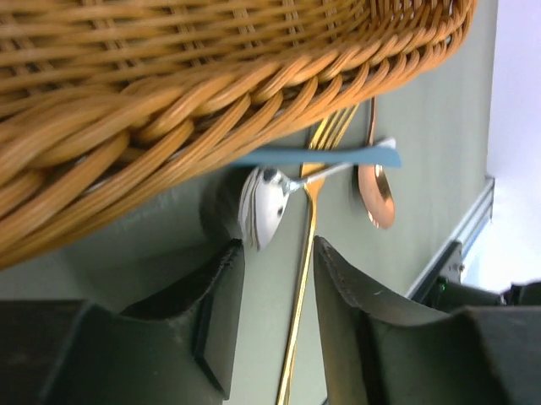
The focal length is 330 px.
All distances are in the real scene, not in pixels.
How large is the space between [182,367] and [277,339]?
0.14 m

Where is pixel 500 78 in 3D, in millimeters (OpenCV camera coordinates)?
(341, -187, 492)

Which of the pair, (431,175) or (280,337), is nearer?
(280,337)

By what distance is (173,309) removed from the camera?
0.07 metres

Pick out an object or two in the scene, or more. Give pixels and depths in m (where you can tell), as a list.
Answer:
- blue knife (338, 157): 0.194 m
- copper spoon (378, 190): 0.218 m
- gold fork (308, 248)
- silver spoon (264, 212): 0.147 m

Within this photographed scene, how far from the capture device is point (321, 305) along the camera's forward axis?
11.5cm

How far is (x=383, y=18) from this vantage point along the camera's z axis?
0.17 m

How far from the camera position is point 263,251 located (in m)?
0.17

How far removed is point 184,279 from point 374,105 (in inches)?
7.18

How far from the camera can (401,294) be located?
32.1cm

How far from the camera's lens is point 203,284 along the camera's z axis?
3.61 inches

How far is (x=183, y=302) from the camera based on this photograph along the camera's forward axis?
0.08 m

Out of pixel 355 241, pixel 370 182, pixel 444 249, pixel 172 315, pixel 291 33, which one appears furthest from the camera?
pixel 444 249

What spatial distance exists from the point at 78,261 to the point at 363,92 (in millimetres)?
106

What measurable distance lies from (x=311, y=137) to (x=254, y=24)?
65mm

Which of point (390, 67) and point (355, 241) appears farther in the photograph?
point (355, 241)

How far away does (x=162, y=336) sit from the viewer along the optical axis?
5.0cm

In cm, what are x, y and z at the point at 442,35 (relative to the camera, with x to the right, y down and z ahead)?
(7.2, -7.2, 14.1)
